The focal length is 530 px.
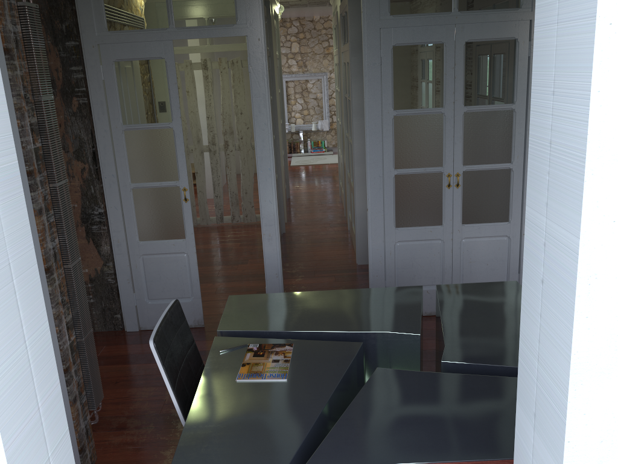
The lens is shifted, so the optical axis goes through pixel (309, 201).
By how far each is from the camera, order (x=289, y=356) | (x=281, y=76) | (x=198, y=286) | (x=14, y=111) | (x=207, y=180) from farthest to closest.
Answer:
1. (x=207, y=180)
2. (x=281, y=76)
3. (x=198, y=286)
4. (x=289, y=356)
5. (x=14, y=111)

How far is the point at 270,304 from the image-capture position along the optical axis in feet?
9.93

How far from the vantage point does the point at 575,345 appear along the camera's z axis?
1.09 meters

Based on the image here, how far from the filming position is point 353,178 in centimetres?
523

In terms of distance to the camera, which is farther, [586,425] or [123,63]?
[123,63]

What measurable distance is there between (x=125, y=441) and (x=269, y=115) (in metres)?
2.25

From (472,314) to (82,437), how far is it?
207cm

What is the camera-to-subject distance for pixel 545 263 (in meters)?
0.94

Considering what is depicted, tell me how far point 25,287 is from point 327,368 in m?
1.60

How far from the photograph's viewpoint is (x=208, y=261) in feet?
18.7

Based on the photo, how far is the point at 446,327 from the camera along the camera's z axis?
2.66 m

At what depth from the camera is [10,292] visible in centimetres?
95

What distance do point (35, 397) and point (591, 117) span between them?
1156mm

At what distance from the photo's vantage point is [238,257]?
19.0 feet

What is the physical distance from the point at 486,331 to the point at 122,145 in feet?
9.05

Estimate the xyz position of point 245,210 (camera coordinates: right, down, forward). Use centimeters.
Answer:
(-82, 11, 696)

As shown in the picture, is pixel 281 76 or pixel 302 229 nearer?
pixel 302 229

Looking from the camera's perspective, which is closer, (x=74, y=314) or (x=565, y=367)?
(x=565, y=367)

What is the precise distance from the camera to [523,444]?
1092 millimetres

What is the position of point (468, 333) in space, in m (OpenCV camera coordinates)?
(0.77, 0.64, 2.59)

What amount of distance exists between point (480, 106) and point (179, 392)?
9.19 feet

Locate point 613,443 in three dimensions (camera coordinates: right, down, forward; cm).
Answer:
(65, 52, 114)

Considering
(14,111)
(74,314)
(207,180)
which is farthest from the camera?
(207,180)
